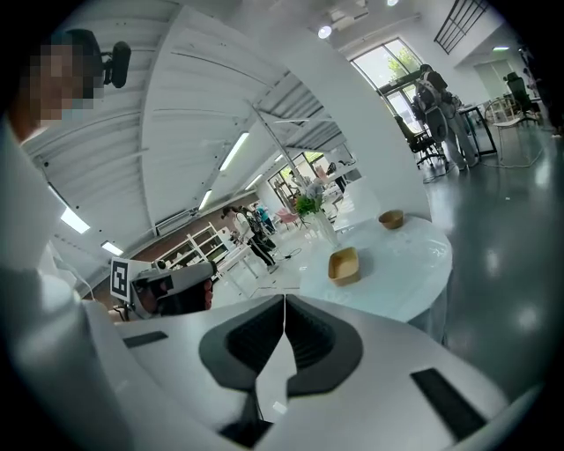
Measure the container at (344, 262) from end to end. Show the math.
Real size: about 12.1 cm
Opposite edges: (328, 269), (359, 264)
Size in pixels = sqrt((359 - 328)^2 + (269 - 264)^2) = 31 px
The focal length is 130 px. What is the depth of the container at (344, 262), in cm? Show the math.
Depth = focal length * real size / size in pixels = 130 * 12.1 / 31 = 50.7 cm
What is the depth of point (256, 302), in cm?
8.6
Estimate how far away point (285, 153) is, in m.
0.937
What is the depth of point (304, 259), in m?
2.355
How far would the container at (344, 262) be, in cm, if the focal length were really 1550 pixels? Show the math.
Depth = focal length * real size / size in pixels = 1550 * 12.1 / 31 = 605.0 cm
